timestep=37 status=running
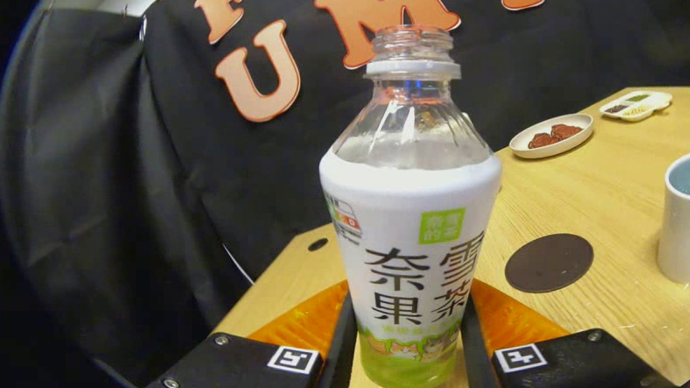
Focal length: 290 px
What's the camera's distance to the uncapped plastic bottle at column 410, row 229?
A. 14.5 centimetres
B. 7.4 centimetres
B
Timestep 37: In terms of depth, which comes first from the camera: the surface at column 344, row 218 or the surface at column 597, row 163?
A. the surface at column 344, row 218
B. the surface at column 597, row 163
A
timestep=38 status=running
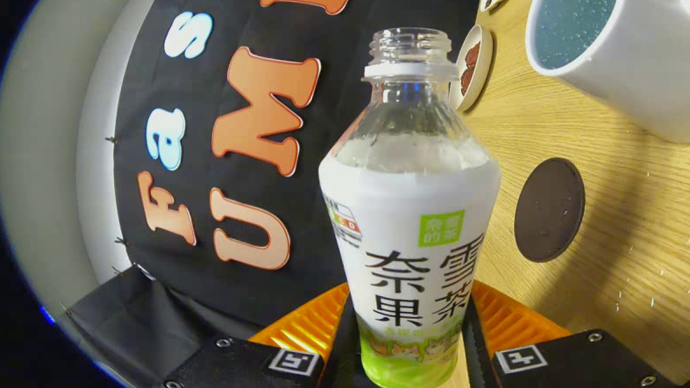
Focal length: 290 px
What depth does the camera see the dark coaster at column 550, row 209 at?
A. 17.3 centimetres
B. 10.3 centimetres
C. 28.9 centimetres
A
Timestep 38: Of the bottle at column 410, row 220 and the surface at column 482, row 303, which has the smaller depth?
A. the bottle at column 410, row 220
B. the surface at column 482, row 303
A
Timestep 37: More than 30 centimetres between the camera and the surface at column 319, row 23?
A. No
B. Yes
B
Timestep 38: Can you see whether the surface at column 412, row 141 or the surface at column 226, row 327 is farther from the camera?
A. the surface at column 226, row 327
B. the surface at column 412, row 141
A
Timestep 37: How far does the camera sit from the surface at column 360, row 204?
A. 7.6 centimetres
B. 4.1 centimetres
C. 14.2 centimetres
A
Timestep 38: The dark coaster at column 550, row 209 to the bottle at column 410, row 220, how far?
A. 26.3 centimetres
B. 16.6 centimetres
B
